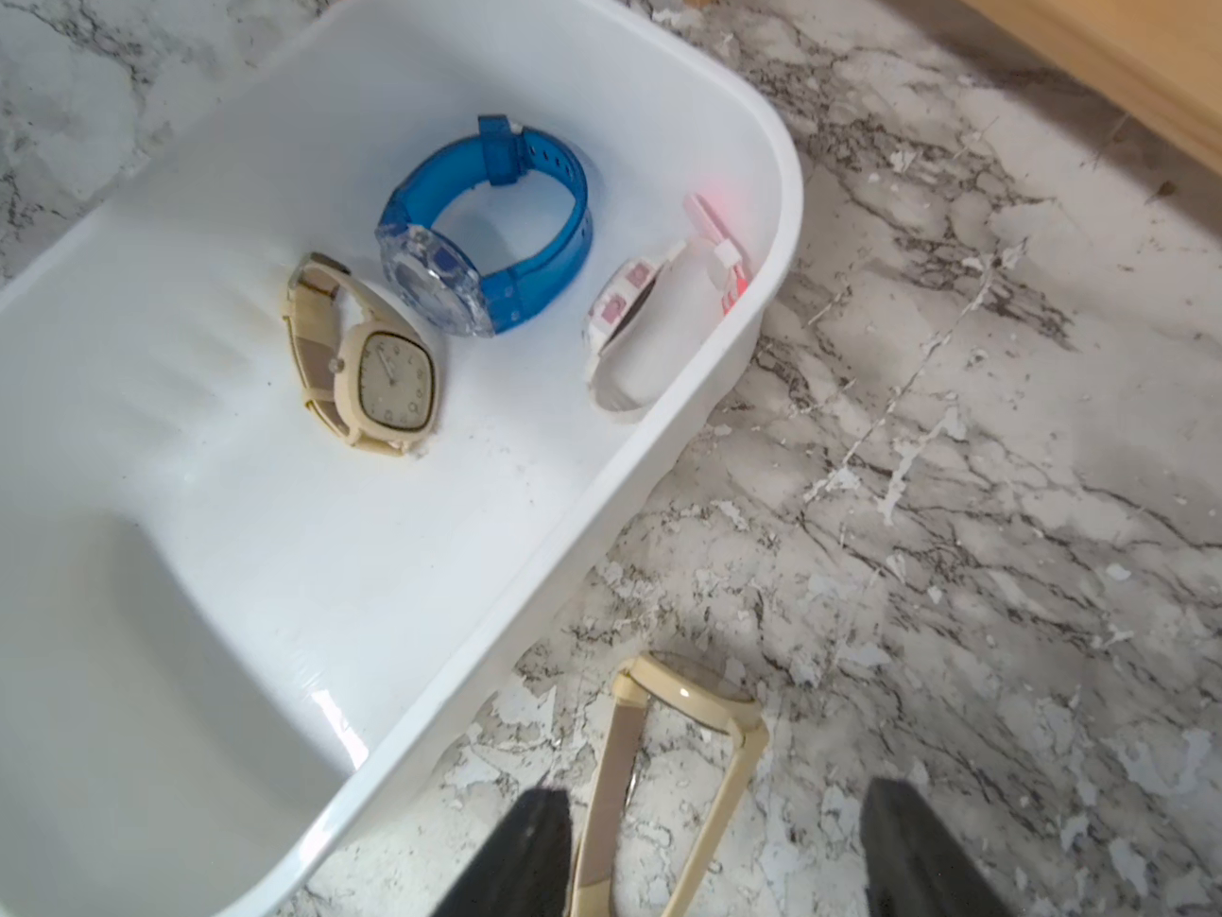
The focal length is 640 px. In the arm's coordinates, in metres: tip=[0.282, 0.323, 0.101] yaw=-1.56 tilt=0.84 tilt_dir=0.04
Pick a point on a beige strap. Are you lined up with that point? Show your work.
Beige strap: at (645, 678)
Spot straight below the gripper: (710, 781)
Gap right in the picture ≈ -0.017 m
Gap up in the picture ≈ 0.024 m
Picture right, in the arm's axes = (cos(yaw), sin(yaw)) = (cos(-1.56), sin(-1.56)) = (0.011, -1.000)
Picture up, in the arm's axes = (-sin(yaw), cos(yaw)) = (1.000, 0.011)
Move = gap right × picture right + gap up × picture up = -0.017 × (0.011, -1.000) + 0.024 × (1.000, 0.011) = (0.024, 0.017) m
Goal = tip + move = (0.282, 0.323) + (0.024, 0.017) = (0.306, 0.340) m
Distance to move = √(0.024² + 0.017²) = 0.029 m
Lined up (within 0.02 m)? 0.029 ≥ 0.02, so no
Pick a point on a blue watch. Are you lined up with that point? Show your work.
Blue watch: at (462, 300)
Spot straight below the gripper: (710, 781)
Gap right in the picture ≈ -0.078 m
Gap up in the picture ≈ 0.130 m
Picture right, in the arm's axes = (cos(yaw), sin(yaw)) = (cos(-1.56), sin(-1.56)) = (0.011, -1.000)
Picture up, in the arm's axes = (-sin(yaw), cos(yaw)) = (1.000, 0.011)
Move = gap right × picture right + gap up × picture up = -0.078 × (0.011, -1.000) + 0.130 × (1.000, 0.011) = (0.129, 0.079) m
Goal = tip + move = (0.282, 0.323) + (0.129, 0.079) = (0.411, 0.402) m
Distance to move = √(0.129² + 0.079²) = 0.151 m
Lined up (within 0.02 m)? 0.151 ≥ 0.02, so no
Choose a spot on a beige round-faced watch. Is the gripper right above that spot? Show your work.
Beige round-faced watch: at (368, 375)
Spot straight below the gripper: (710, 781)
Gap right in the picture ≈ -0.105 m
Gap up in the picture ≈ 0.106 m
Picture right, in the arm's axes = (cos(yaw), sin(yaw)) = (cos(-1.56), sin(-1.56)) = (0.011, -1.000)
Picture up, in the arm's axes = (-sin(yaw), cos(yaw)) = (1.000, 0.011)
Move = gap right × picture right + gap up × picture up = -0.105 × (0.011, -1.000) + 0.106 × (1.000, 0.011) = (0.105, 0.106) m
Goal = tip + move = (0.282, 0.323) + (0.105, 0.106) = (0.387, 0.429) m
Distance to move = √(0.105² + 0.106²) = 0.149 m
Lined up (within 0.02 m)? 0.149 ≥ 0.02, so no
